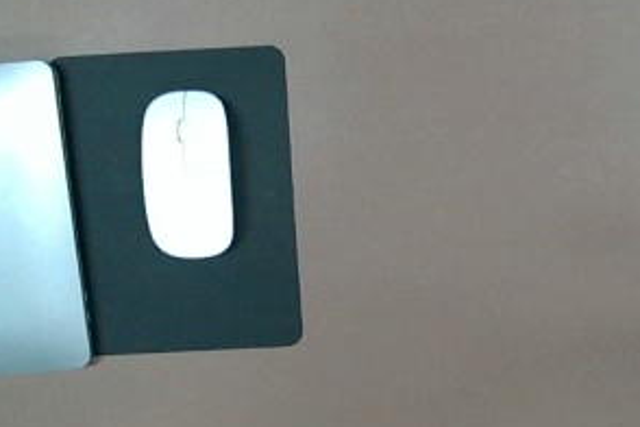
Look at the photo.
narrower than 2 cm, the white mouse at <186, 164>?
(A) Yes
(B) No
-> B
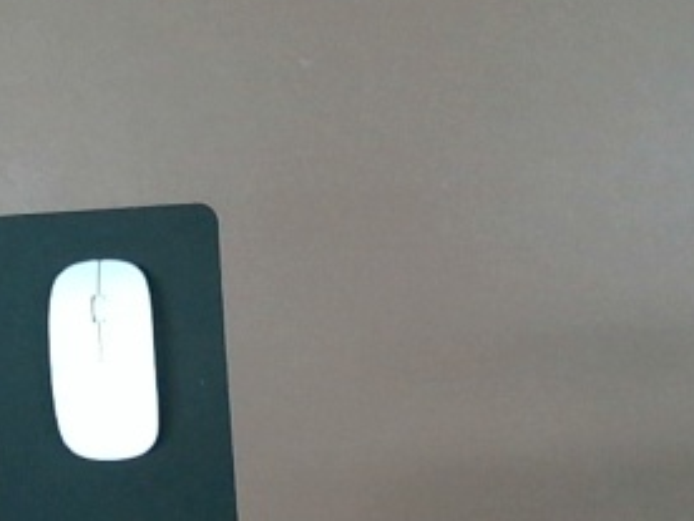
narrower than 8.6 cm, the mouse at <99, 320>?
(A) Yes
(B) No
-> A
